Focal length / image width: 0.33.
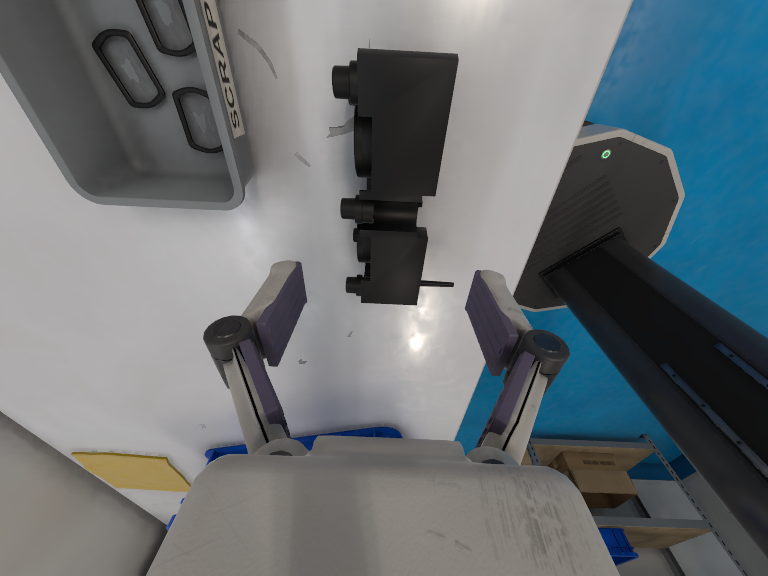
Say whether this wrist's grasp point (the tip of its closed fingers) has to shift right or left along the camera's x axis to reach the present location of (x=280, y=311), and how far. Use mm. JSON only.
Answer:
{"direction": "left", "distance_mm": 42}

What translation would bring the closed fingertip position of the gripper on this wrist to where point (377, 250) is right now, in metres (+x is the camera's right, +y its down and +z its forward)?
(-0.006, -0.027, 0.049)

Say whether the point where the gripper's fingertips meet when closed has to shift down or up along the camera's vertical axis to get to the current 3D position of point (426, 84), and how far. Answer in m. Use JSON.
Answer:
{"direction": "up", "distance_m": 0.094}

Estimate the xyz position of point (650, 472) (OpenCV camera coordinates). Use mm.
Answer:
(2111, 1462, 2192)

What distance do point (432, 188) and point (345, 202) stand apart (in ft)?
0.172

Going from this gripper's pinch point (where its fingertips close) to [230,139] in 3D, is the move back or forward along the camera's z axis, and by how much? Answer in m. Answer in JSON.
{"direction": "forward", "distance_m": 0.035}

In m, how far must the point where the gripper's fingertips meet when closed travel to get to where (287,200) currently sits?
0.158

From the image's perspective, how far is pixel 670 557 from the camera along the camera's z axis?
178.6cm

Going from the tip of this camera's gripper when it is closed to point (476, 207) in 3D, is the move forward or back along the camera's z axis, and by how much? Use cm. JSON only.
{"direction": "forward", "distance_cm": 10.7}

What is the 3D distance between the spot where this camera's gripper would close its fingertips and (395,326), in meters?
0.201

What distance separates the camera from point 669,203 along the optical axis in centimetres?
74.1

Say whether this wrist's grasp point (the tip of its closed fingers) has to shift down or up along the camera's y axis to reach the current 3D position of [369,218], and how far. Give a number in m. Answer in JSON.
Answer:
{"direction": "up", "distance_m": 0.044}

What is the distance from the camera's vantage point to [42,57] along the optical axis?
16.4 cm

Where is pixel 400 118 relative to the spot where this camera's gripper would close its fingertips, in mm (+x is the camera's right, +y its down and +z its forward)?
(6, -84, -2)

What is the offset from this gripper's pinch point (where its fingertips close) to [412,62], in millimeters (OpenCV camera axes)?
(11, -100, -16)

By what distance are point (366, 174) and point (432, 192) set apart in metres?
0.045

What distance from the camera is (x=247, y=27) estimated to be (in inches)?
6.96

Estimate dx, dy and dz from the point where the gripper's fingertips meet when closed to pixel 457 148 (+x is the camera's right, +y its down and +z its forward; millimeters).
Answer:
(56, -111, 80)

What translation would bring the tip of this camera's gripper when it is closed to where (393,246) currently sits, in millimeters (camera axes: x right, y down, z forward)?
(5, -29, 46)

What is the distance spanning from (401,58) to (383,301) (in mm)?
147
